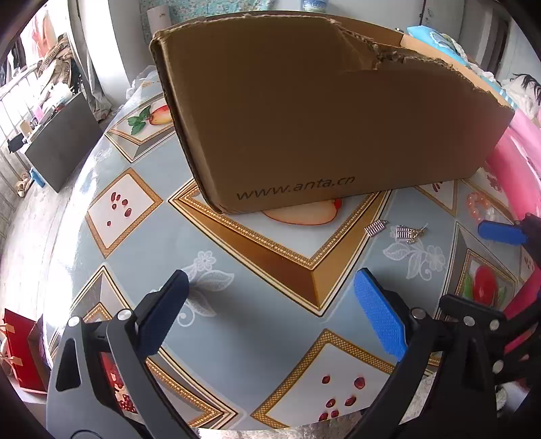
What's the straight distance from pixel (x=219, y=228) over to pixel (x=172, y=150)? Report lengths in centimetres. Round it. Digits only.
10

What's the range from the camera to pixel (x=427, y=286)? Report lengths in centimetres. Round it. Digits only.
11

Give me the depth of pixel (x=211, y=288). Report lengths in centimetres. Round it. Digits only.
11

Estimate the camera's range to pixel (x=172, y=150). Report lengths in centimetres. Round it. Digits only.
17

